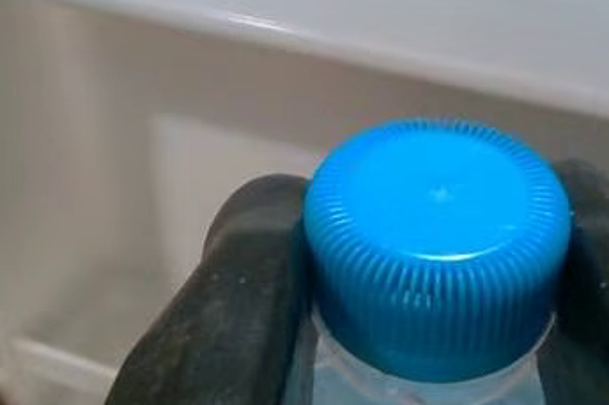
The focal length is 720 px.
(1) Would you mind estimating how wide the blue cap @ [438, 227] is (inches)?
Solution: 1.1 in.
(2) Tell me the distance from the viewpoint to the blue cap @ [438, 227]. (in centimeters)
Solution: 7.5 cm.
